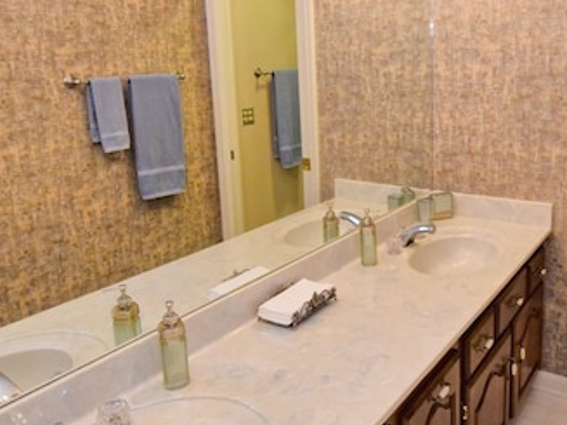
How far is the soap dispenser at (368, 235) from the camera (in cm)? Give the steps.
Edge pixels: (367, 210), (369, 266)
True span ≈ 20.0 cm
Apparent span = √((369 - 367)² + (266 - 210)²) = 56 px
Focal length ≈ 560 px
Distance from the camera = focal length × true span / apparent span = 560 × 20.0 / 56 = 200.0 cm
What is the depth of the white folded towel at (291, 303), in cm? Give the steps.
Edge pixels: (266, 322), (327, 283)
True span ≈ 20.1 cm
Apparent span = √((327 - 266)² + (322 - 283)²) = 72 px
Distance from the camera = focal length × true span / apparent span = 560 × 20.1 / 72 = 156.3 cm
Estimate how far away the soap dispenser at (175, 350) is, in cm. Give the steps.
Edge pixels: (168, 300), (177, 389)
True span ≈ 19.7 cm
Apparent span = √((177 - 168)² + (389 - 300)²) = 89 px
Distance from the camera = focal length × true span / apparent span = 560 × 19.7 / 89 = 124.0 cm
